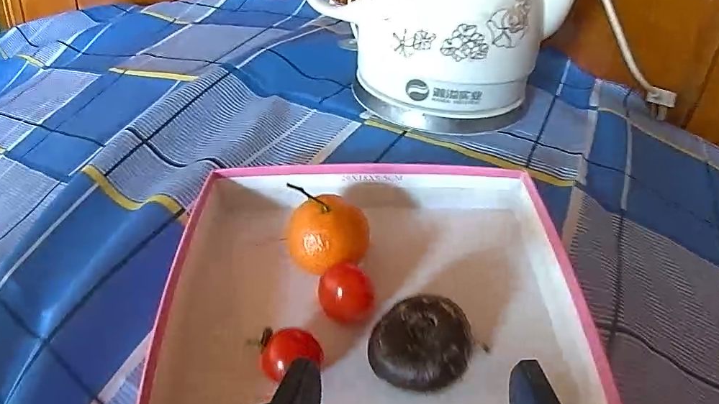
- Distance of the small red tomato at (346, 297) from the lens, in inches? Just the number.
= 7.5
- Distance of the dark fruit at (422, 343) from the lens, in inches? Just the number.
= 6.9
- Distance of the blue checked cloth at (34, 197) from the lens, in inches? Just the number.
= 9.8
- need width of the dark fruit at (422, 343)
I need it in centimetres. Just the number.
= 4.1
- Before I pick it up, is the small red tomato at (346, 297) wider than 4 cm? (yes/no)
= No
